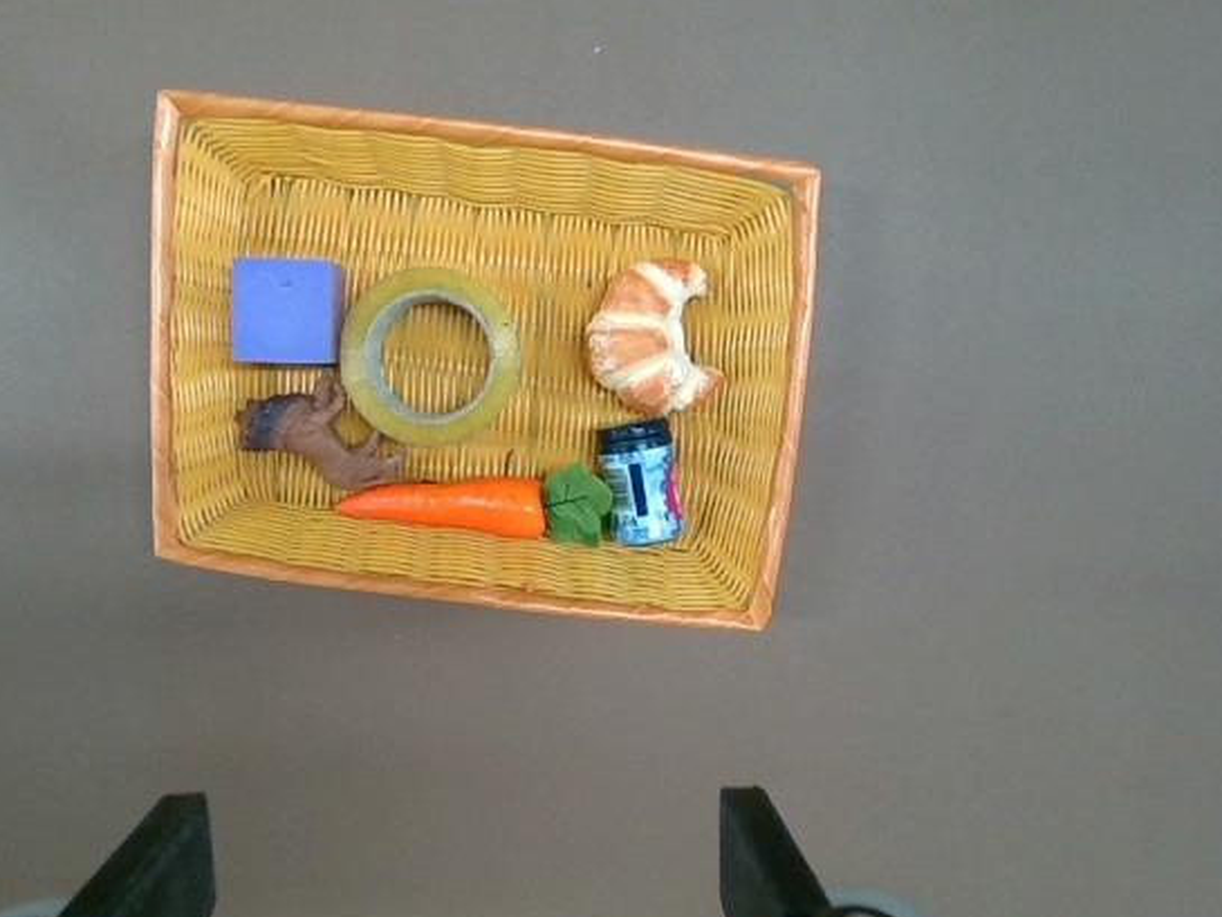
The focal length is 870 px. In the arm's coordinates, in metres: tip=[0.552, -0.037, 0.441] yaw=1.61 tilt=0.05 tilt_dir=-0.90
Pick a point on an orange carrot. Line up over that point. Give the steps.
Orange carrot: pixel (487, 505)
Where the gripper would land: (527, 489)
Offset right in the image: about -0.026 m
Offset up in the image: about -0.010 m
Image right, in the arm's axes = (cos(yaw), sin(yaw)) = (cos(1.61), sin(1.61)) = (-0.039, 0.999)
Image up, in the arm's axes = (-sin(yaw), cos(yaw)) = (-0.999, -0.039)
Move = offset right * image right + offset up * image up = -0.026 * (-0.039, 0.999) + (-0.010) * (-0.999, -0.039) = (0.011, -0.026) m
Target = tip + move = (0.552, -0.037) + (0.011, -0.026) = (0.563, -0.063) m
Distance to move = sqrt(0.011^2 + (-0.026)^2) = 0.028 m
Lined up before the move (within 0.02 m)? 0.028 >= 0.02, so no
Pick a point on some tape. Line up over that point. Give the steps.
Tape: pixel (402, 292)
Where the gripper would land: (527, 489)
Offset right in the image: about -0.075 m
Offset up in the image: about 0.125 m
Image right, in the arm's axes = (cos(yaw), sin(yaw)) = (cos(1.61), sin(1.61)) = (-0.039, 0.999)
Image up, in the arm's axes = (-sin(yaw), cos(yaw)) = (-0.999, -0.039)
Move = offset right * image right + offset up * image up = -0.075 * (-0.039, 0.999) + 0.125 * (-0.999, -0.039) = (-0.122, -0.080) m
Target = tip + move = (0.552, -0.037) + (-0.122, -0.080) = (0.430, -0.117) m
Distance to move = sqrt((-0.122)^2 + (-0.080)^2) = 0.146 m
Lined up before the move (within 0.02 m)? 0.146 >= 0.02, so no
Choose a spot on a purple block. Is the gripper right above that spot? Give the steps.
Purple block: pixel (288, 303)
Where the gripper would land: (527, 489)
Offset right in the image: about -0.141 m
Offset up in the image: about 0.118 m
Image right, in the arm's axes = (cos(yaw), sin(yaw)) = (cos(1.61), sin(1.61)) = (-0.039, 0.999)
Image up, in the arm's axes = (-sin(yaw), cos(yaw)) = (-0.999, -0.039)
Move = offset right * image right + offset up * image up = -0.141 * (-0.039, 0.999) + 0.118 * (-0.999, -0.039) = (-0.112, -0.145) m
Target = tip + move = (0.552, -0.037) + (-0.112, -0.145) = (0.440, -0.182) m
Distance to move = sqrt((-0.112)^2 + (-0.145)^2) = 0.183 m
Lined up (within 0.02 m)? 0.183 >= 0.02, so no
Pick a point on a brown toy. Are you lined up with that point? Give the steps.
Brown toy: pixel (283, 422)
Where the gripper would land: (527, 489)
Offset right in the image: about -0.157 m
Offset up in the image: about 0.044 m
Image right, in the arm's axes = (cos(yaw), sin(yaw)) = (cos(1.61), sin(1.61)) = (-0.039, 0.999)
Image up, in the arm's axes = (-sin(yaw), cos(yaw)) = (-0.999, -0.039)
Move = offset right * image right + offset up * image up = -0.157 * (-0.039, 0.999) + 0.044 * (-0.999, -0.039) = (-0.038, -0.159) m
Target = tip + move = (0.552, -0.037) + (-0.038, -0.159) = (0.514, -0.196) m
Distance to move = sqrt((-0.038)^2 + (-0.159)^2) = 0.163 m
Lined up (within 0.02 m)? 0.163 >= 0.02, so no
